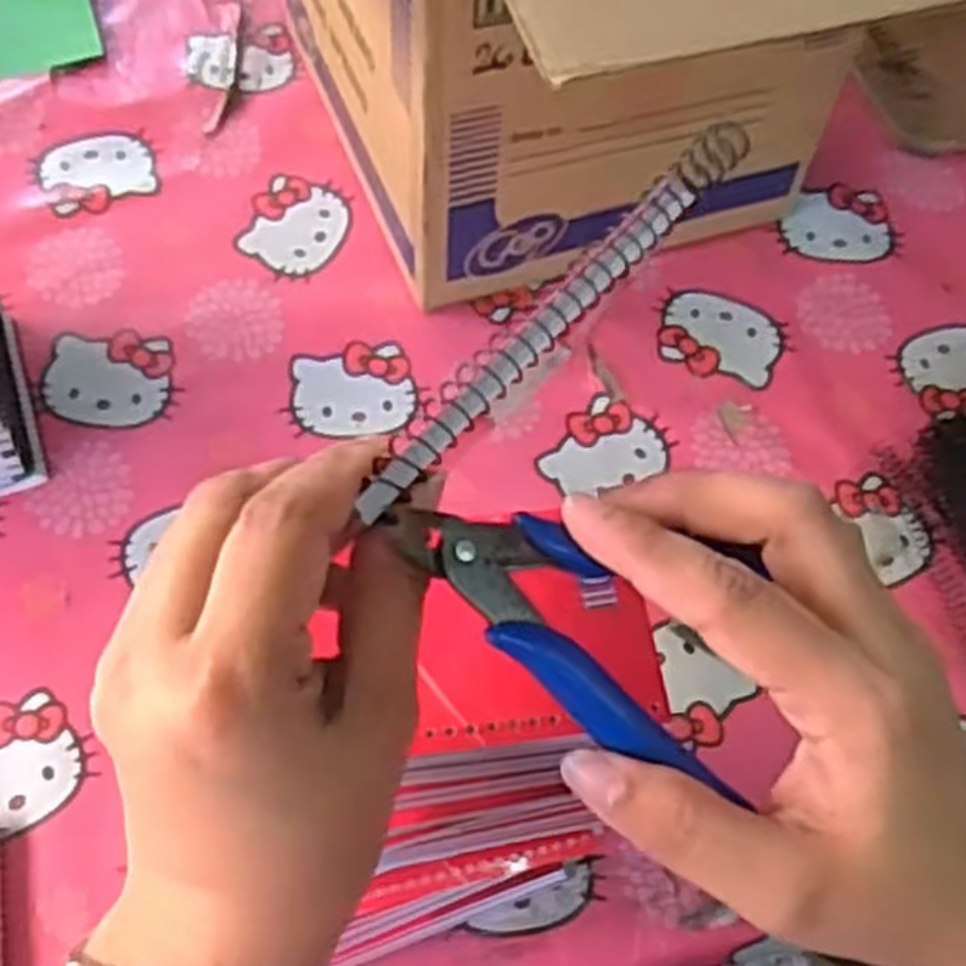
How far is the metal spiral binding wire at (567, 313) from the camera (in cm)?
27.2
